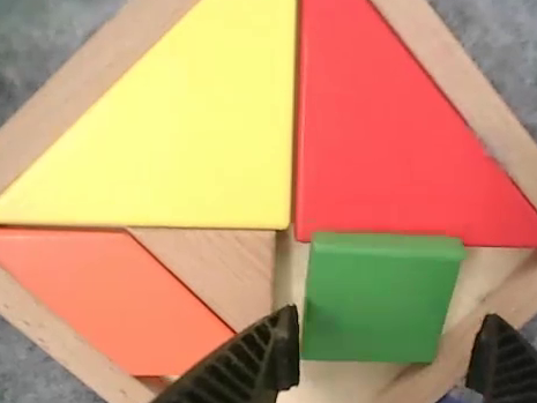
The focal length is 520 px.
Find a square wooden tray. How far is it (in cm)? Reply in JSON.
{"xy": [87, 80], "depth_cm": 11.5}
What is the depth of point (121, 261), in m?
0.12
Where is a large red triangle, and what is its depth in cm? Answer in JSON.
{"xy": [394, 136], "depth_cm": 12.9}
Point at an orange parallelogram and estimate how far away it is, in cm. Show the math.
Pixel: (103, 295)
Opposite edges: (66, 321), (137, 241)
Size in the image = √((137 - 66)² + (321 - 241)²) = 107 px
True size ≈ 2.6 cm
Depth = focal length × true size / size in the image = 520 × 2.6 / 107 = 12.6 cm
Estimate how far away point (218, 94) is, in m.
0.12
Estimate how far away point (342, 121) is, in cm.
12.6
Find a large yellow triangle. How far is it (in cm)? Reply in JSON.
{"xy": [185, 113], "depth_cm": 11.9}
